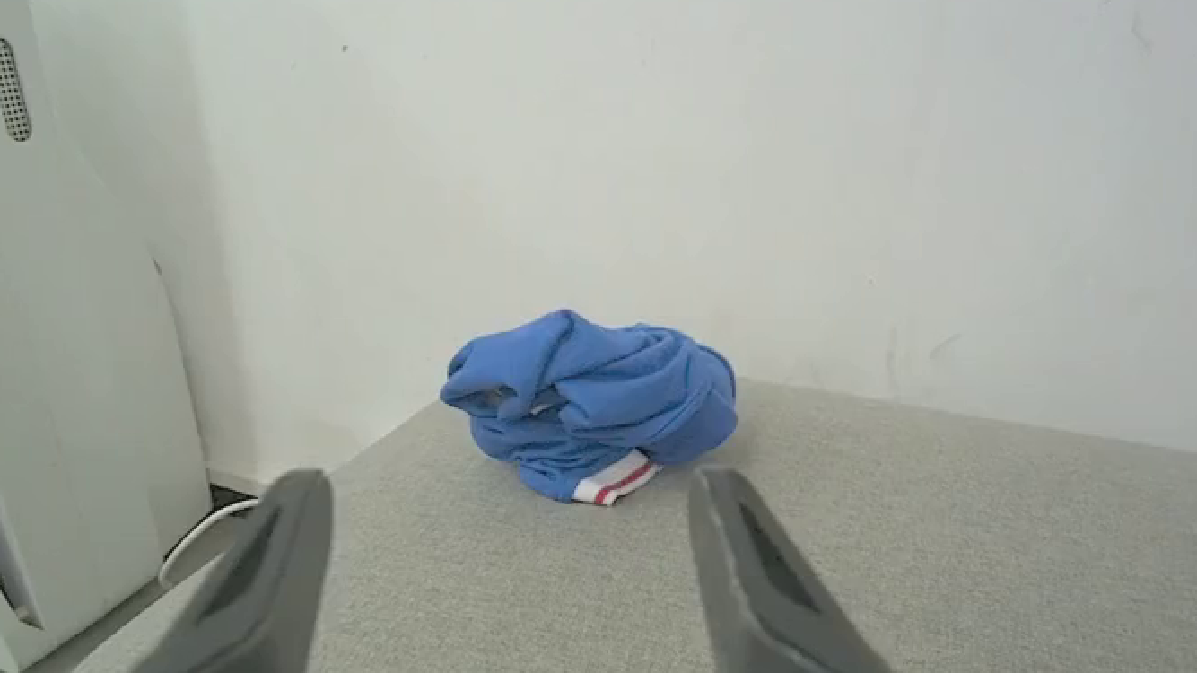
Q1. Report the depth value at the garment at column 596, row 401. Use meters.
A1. 0.408 m

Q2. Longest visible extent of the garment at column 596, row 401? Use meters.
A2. 0.144 m

